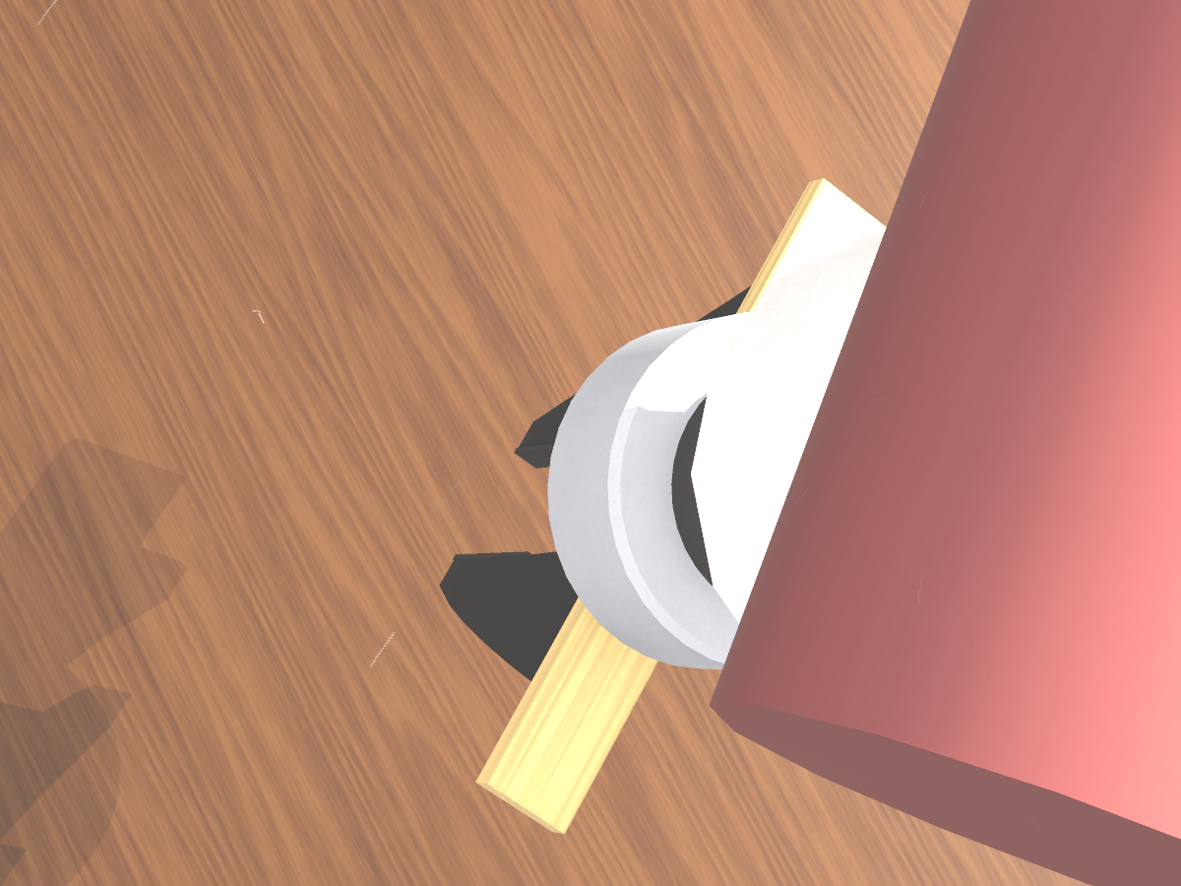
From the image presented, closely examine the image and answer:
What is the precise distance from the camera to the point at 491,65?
2.203ft

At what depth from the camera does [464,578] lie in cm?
53.8

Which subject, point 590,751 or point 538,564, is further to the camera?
point 538,564

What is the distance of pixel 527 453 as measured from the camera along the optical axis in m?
0.553

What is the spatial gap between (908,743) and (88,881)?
1.203ft

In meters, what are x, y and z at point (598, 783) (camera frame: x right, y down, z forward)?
(0.002, 0.078, 0.640)

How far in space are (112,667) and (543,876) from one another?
0.111 meters

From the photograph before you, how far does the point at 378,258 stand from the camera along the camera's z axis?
663mm

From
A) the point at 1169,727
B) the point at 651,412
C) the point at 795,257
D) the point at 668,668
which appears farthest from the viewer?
the point at 668,668

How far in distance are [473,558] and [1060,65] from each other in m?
0.233

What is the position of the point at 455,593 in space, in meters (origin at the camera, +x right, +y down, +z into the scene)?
(-0.026, 0.029, 0.538)

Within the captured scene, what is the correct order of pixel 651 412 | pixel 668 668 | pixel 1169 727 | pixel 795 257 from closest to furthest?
pixel 1169 727, pixel 651 412, pixel 795 257, pixel 668 668

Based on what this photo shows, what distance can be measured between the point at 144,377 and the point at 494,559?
0.159 metres

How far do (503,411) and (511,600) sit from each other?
0.151m

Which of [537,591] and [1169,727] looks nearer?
[1169,727]

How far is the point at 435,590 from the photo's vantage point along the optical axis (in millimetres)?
648

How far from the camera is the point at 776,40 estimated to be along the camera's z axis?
673 millimetres

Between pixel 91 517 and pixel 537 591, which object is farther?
pixel 91 517

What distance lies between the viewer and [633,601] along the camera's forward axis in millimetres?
447

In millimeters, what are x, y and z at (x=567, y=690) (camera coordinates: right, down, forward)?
(-4, 41, 465)

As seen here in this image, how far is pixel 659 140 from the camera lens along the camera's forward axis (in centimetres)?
66.8

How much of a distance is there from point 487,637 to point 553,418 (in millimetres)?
59

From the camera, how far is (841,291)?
38.5cm
